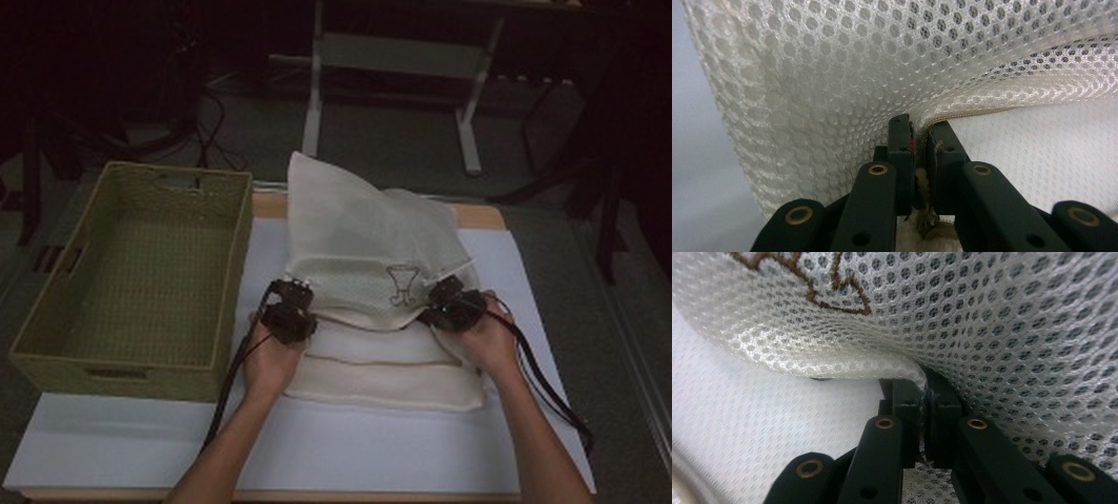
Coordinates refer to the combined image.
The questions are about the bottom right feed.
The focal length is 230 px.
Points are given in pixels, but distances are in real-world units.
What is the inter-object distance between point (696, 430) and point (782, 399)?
0.190ft

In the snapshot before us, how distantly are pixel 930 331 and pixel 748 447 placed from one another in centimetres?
12.9

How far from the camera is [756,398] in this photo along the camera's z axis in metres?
0.13

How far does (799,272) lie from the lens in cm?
9.8

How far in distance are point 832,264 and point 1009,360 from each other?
0.266 ft

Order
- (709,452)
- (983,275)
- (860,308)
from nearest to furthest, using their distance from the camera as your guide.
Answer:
(983,275) < (860,308) < (709,452)

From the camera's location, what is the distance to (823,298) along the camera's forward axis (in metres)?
0.10

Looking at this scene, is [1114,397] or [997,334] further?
[997,334]

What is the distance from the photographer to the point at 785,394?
0.440ft

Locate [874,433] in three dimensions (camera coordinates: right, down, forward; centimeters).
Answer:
(-0.6, 1.7, 6.8)

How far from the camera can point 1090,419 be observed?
6.8cm

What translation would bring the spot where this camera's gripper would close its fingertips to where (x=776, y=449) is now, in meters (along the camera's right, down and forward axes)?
(-0.078, 0.035, 0.022)

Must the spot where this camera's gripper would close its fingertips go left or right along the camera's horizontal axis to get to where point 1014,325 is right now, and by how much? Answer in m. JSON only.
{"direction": "right", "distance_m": 0.033}

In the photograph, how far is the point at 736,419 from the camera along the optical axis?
0.14 metres

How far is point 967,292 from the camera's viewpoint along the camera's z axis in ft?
0.23

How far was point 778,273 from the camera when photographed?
0.10 metres

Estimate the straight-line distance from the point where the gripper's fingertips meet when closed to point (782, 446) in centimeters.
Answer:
8.5

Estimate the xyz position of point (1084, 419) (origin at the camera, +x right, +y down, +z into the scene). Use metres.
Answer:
(0.058, 0.013, 0.069)

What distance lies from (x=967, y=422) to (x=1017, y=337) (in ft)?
0.12

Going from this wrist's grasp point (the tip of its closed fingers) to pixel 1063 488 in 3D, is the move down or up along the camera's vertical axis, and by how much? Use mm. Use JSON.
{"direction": "down", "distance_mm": 20}

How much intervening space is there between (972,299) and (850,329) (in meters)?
0.05

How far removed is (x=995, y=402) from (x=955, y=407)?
0.054 ft

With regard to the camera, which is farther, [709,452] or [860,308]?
[709,452]

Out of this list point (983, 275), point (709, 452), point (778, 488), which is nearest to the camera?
point (778, 488)

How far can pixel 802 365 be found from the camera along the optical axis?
0.11 metres

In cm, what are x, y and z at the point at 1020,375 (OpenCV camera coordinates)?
(4.4, -0.1, 7.9)

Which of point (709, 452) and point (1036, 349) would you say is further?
point (709, 452)
